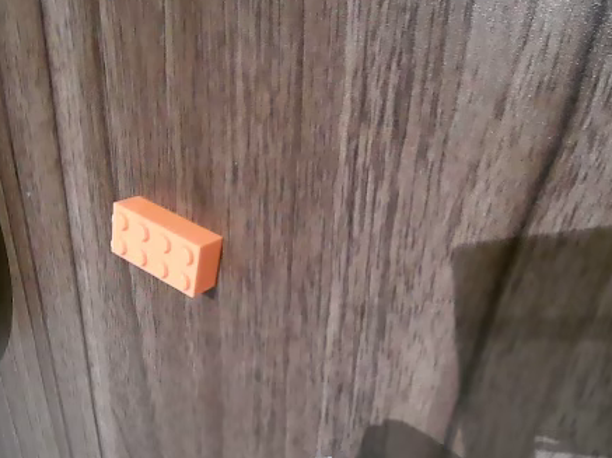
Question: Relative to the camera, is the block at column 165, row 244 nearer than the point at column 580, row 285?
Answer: no

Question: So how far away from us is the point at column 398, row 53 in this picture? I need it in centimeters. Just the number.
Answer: 11.2

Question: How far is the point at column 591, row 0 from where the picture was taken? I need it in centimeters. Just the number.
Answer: 9.6

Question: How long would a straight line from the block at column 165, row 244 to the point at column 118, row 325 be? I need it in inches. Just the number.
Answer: 2.4

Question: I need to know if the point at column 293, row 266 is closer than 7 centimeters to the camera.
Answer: no

